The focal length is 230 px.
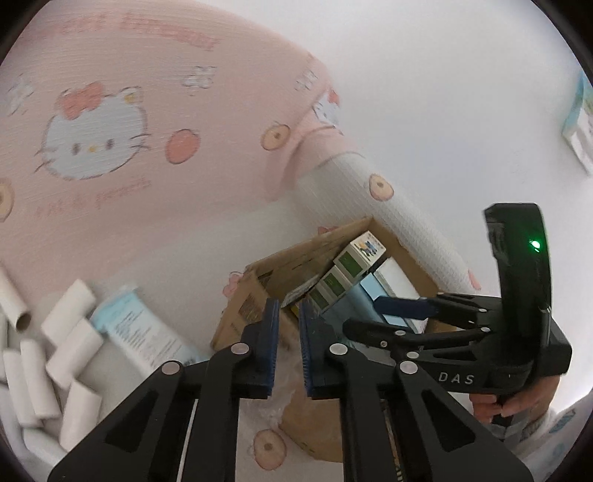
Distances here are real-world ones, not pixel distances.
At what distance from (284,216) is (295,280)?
0.26 meters

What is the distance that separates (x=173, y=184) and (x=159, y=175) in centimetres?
3.5

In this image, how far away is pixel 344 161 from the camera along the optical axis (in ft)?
1.40

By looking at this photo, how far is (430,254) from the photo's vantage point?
1.190ft

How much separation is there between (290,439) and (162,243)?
394 mm

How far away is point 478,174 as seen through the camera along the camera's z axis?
0.36 meters

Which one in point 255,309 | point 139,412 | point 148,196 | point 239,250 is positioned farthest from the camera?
point 239,250

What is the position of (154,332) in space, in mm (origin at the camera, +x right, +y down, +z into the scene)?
(-173, 104, 232)

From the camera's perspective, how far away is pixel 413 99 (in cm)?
39.5

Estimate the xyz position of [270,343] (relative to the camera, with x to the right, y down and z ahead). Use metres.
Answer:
(-0.009, 0.038, 0.086)

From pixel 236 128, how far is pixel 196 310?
0.35m

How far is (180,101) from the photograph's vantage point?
0.947 ft

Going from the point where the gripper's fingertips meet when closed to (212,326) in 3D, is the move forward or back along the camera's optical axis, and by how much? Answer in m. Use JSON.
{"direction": "forward", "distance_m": 0.205}

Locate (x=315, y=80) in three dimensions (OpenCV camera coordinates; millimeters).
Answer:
(53, -394, 429)

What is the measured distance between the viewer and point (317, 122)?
1.473ft

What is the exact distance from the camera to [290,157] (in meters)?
0.48

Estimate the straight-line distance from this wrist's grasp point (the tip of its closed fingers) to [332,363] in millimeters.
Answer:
58

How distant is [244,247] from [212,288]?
120 mm

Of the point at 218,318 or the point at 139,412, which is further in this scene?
the point at 218,318

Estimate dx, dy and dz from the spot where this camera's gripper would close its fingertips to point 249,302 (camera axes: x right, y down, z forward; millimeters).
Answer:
(-39, 14, 69)

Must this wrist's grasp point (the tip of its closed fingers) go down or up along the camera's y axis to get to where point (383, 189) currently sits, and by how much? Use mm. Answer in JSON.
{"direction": "up", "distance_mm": 148}

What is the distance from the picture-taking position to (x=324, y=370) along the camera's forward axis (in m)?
0.07

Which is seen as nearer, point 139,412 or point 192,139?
point 139,412

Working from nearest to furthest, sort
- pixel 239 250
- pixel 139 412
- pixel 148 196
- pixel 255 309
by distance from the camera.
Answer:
pixel 139 412
pixel 255 309
pixel 148 196
pixel 239 250

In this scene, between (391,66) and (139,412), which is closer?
(139,412)

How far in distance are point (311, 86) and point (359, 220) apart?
344mm

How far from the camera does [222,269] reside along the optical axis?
0.41m
